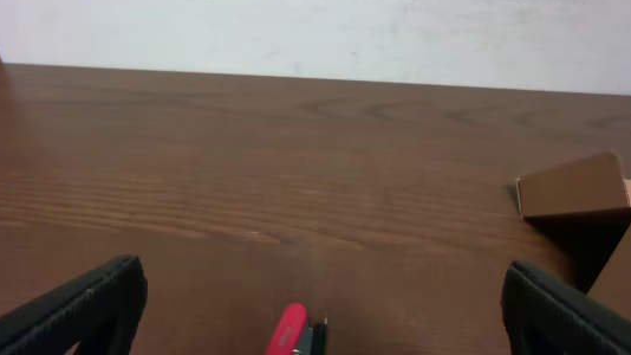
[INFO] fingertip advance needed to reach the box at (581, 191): 6.6 in
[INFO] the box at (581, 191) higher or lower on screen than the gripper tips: higher
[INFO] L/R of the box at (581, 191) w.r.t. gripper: right
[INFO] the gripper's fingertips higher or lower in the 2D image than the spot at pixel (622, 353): higher
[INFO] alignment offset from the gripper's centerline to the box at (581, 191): right by 7.6 in; down by 3.3 in
